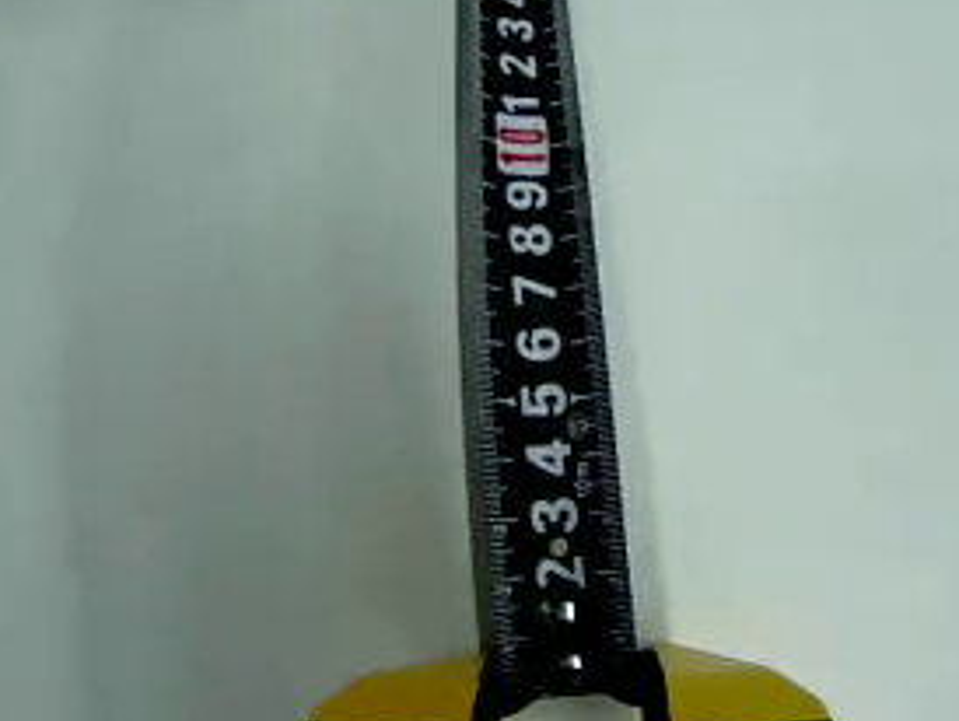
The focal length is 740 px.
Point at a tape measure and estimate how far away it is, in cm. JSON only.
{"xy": [537, 365], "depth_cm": 13.0}
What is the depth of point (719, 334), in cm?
14.2
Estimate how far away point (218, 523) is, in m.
0.13
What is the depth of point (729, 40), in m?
0.16
